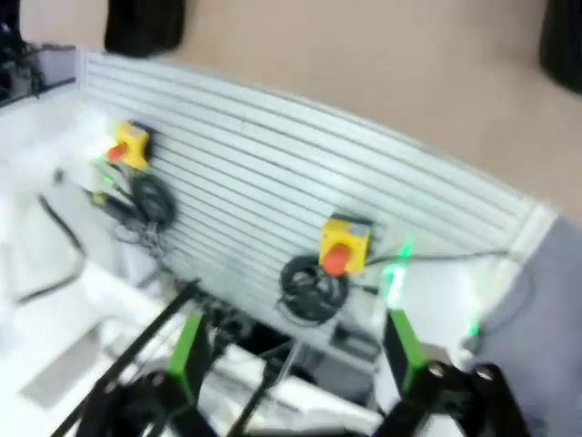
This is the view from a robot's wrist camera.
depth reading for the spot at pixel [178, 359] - 11.8 cm.
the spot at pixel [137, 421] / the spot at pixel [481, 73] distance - 35.2 cm.
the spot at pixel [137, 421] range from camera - 9.5 cm.
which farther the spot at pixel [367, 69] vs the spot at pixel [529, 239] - The spot at pixel [529, 239].
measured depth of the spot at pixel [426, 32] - 25.5 cm.
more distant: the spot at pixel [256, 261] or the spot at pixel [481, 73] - The spot at pixel [256, 261].
